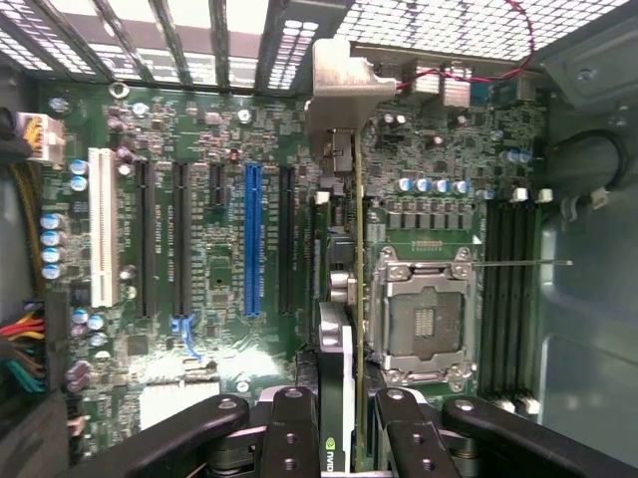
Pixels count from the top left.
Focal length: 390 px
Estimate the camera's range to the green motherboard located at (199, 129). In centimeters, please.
approx. 23.0 cm
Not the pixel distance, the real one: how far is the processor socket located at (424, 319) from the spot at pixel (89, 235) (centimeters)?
approx. 21.4 cm
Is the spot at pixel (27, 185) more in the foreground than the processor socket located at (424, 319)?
yes
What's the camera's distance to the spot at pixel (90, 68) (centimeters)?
approx. 19.8 cm
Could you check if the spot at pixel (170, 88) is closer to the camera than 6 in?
no
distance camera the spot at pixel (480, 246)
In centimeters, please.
approx. 27.3 cm
